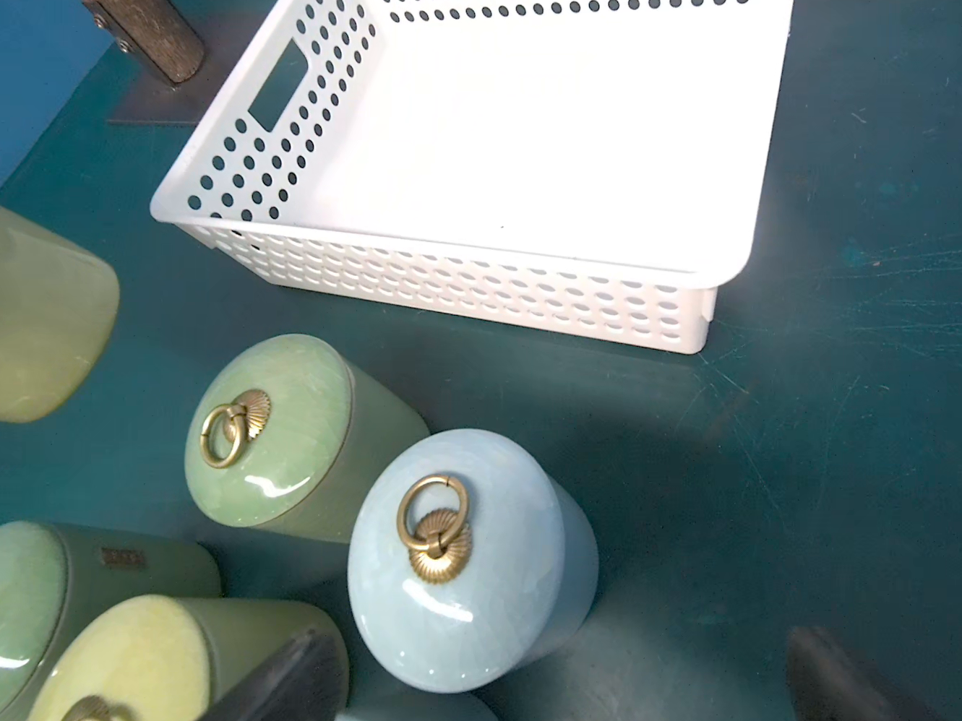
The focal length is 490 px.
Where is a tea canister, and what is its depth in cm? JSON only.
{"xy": [474, 545], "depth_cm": 16.3}
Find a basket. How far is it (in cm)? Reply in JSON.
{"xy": [493, 151], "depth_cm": 35.6}
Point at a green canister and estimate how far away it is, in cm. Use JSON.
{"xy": [301, 428], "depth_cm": 20.3}
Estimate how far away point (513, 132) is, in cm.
35.8
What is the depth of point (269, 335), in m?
0.34
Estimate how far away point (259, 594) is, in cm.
27.4
